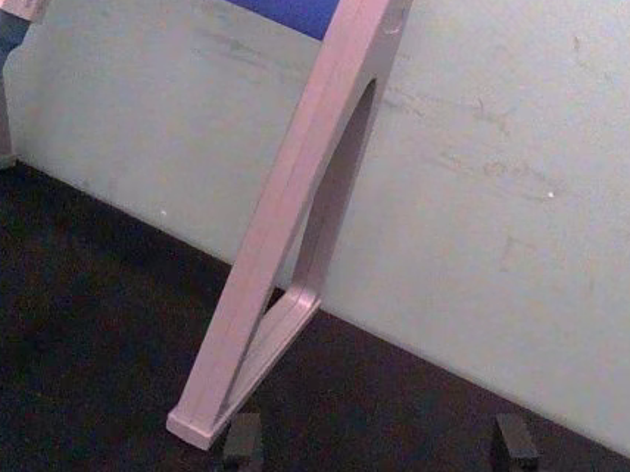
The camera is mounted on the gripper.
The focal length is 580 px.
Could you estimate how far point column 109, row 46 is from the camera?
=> ~0.447 m
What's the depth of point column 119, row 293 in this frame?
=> ~0.388 m
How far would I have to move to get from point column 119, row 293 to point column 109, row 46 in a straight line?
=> ~0.192 m
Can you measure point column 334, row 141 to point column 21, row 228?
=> ~0.266 m
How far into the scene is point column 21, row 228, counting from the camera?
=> ~0.419 m
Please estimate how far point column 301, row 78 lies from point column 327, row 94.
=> ~0.154 m
